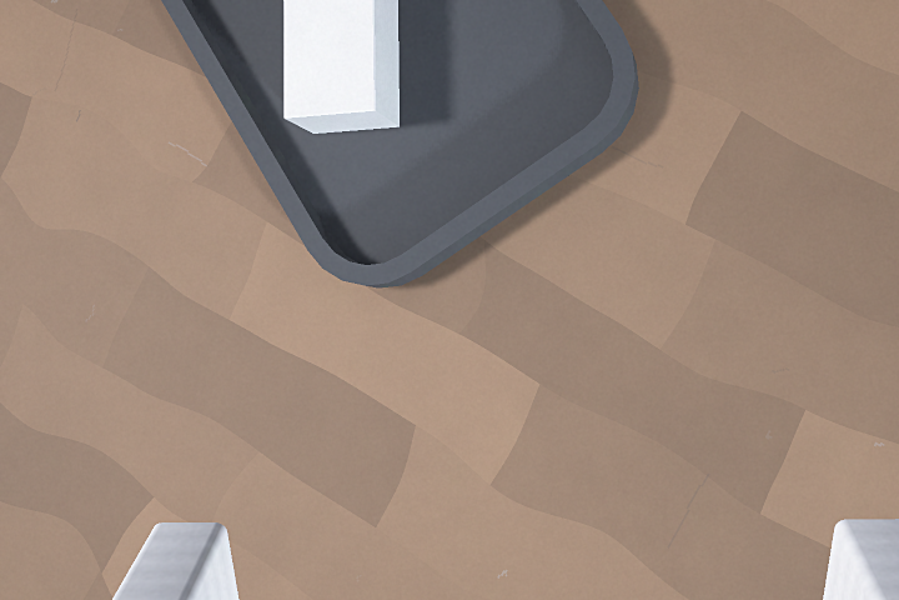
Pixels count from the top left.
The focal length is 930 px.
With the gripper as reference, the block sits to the left.
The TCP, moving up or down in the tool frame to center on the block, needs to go 1.0 cm up.
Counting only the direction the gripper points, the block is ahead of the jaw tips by 24.1 cm.
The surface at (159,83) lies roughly 31.7 cm from the fingertips.
